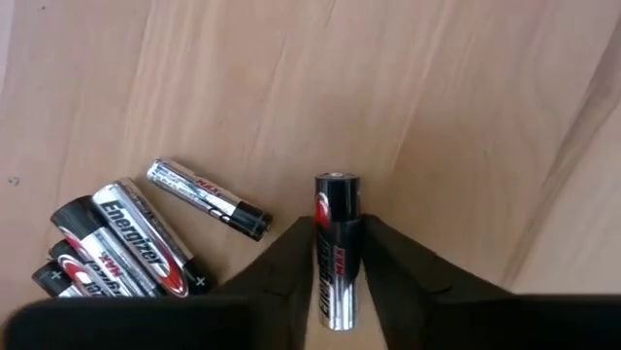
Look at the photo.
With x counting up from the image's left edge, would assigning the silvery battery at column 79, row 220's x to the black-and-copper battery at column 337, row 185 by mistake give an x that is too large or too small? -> too small
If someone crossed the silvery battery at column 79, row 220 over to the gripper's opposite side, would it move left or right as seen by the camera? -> right
